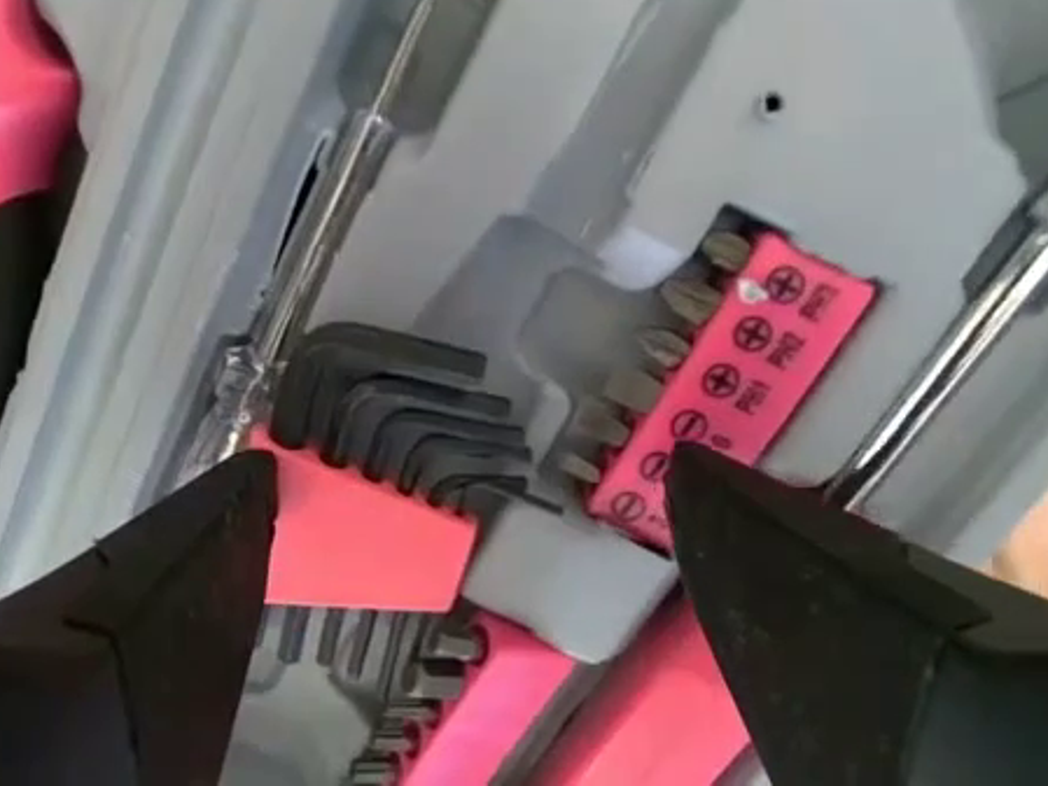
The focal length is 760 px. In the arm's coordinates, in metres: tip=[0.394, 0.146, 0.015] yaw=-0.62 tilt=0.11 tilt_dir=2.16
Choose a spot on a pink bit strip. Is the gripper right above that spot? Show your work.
Pink bit strip: at (729, 367)
Where the gripper would land: (485, 496)
Gap right in the image ≈ 0.033 m
Gap up in the image ≈ 0.019 m
Image right, in the arm's axes = (cos(yaw), sin(yaw)) = (cos(-0.62), sin(-0.62)) = (0.814, -0.581)
Image up, in the arm's axes = (-sin(yaw), cos(yaw)) = (0.581, 0.814)
Move = gap right × image right + gap up × image up = 0.033 × (0.814, -0.581) + 0.019 × (0.581, 0.814) = (0.038, -0.004) m
New position = tip + move = (0.394, 0.146) + (0.038, -0.004) = (0.432, 0.142) m
Length of the move = √(0.038² + (-0.004)²) = 0.038 m
Lined up (within 0.02 m)? 0.038 ≥ 0.02, so no
